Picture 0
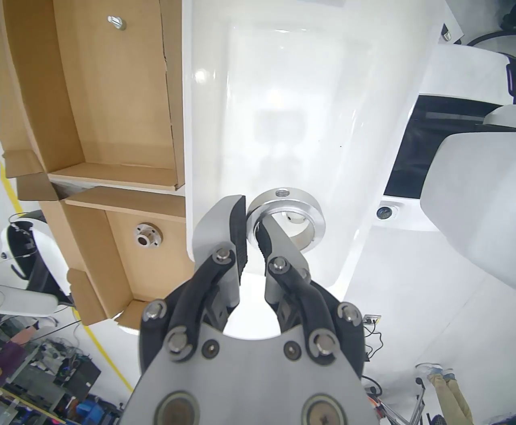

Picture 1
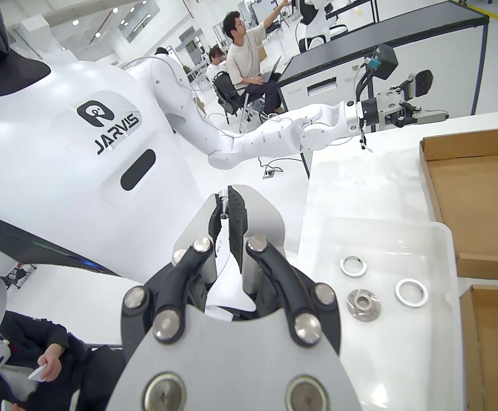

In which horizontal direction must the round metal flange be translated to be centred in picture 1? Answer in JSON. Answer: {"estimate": "left"}
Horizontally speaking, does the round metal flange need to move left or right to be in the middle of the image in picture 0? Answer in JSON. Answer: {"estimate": "right"}
